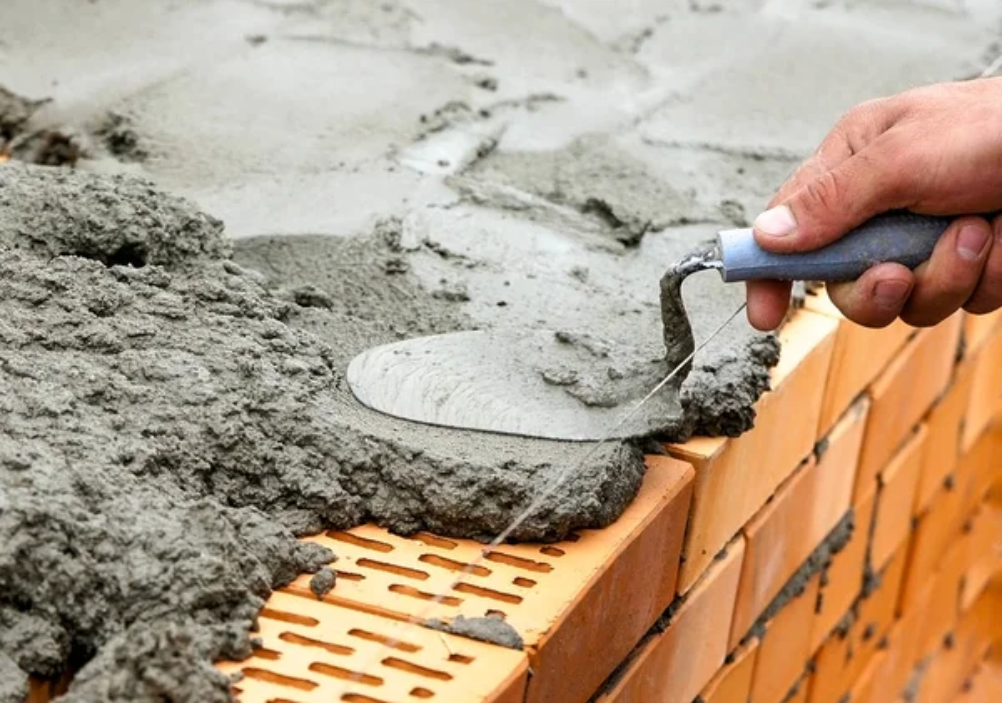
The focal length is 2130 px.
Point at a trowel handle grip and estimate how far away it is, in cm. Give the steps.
Position in the image: (837, 254)
Opposite edges: (722, 269), (941, 236)
Size in the image = sqrt((941 - 722)**2 + (269 - 236)**2) = 221 px
Physical size ~ 9.9 cm
Depth = focal length * physical size / size in the image = 2130 * 9.9 / 221 = 95.4 cm
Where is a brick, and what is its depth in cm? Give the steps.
Position in the image: (759, 448)
Opposite edges: (678, 588), (832, 321)
Size in the image = sqrt((832 - 678)**2 + (588 - 321)**2) = 308 px
Physical size ~ 15.9 cm
Depth = focal length * physical size / size in the image = 2130 * 15.9 / 308 = 110.0 cm
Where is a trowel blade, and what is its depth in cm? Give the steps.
Position in the image: (508, 388)
Opposite edges: (348, 371), (678, 404)
Size in the image = sqrt((678 - 348)**2 + (404 - 371)**2) = 332 px
Physical size ~ 15.5 cm
Depth = focal length * physical size / size in the image = 2130 * 15.5 / 332 = 99.4 cm
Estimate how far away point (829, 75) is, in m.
1.489
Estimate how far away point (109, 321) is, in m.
0.947
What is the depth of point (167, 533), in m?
0.848
